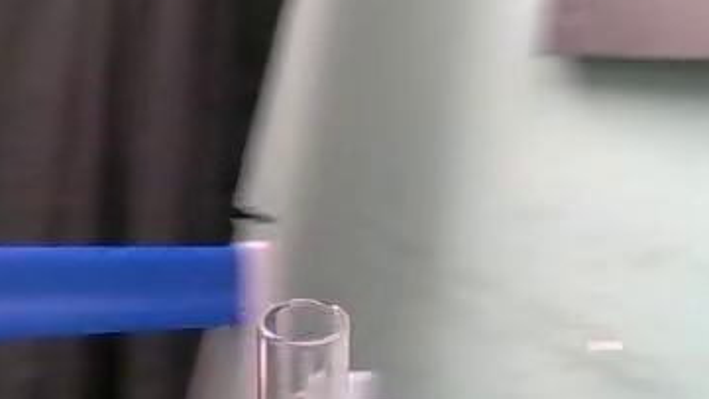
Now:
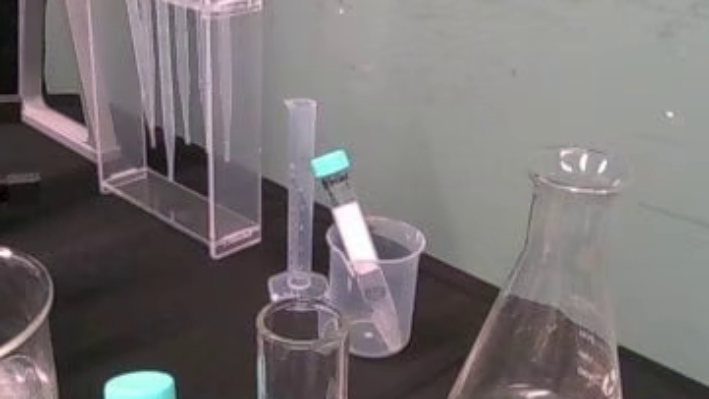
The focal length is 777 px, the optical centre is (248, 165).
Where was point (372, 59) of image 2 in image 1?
out of view
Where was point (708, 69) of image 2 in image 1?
out of view
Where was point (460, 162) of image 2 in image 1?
out of view
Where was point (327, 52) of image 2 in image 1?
out of view
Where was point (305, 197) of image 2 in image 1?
out of view
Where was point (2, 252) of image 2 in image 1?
out of view
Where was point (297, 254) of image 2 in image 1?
out of view
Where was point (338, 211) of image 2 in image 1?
out of view
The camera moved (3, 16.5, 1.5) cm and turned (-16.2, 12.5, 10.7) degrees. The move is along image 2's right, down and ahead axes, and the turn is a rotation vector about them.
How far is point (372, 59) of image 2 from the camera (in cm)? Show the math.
Match in image 1: out of view, so can't triangulate
Depth: about 94.5 cm
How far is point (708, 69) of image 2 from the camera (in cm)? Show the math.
Match in image 1: out of view, so can't triangulate
Depth: about 63.7 cm
